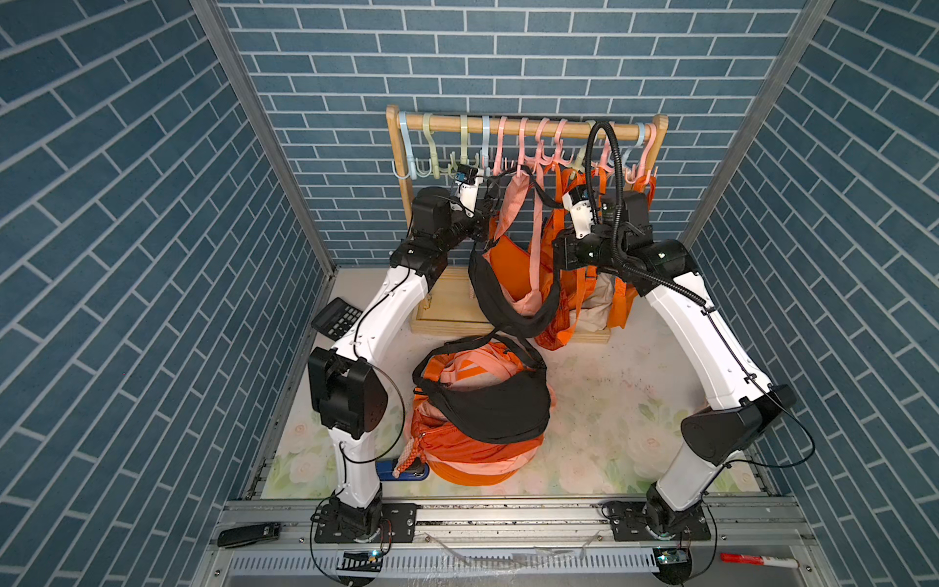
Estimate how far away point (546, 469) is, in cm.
82.7
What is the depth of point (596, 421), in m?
0.899
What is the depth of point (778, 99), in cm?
82.7
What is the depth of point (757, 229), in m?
0.887
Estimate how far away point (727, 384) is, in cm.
45.2
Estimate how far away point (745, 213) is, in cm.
93.0
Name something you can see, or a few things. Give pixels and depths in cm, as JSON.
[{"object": "aluminium base rail", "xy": [755, 545], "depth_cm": 77.3}]
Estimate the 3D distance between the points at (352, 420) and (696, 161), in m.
1.042
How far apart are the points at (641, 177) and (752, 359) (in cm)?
56.1
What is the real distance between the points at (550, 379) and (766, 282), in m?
0.568
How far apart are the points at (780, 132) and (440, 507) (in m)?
1.139
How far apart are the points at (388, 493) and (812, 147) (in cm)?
115.2
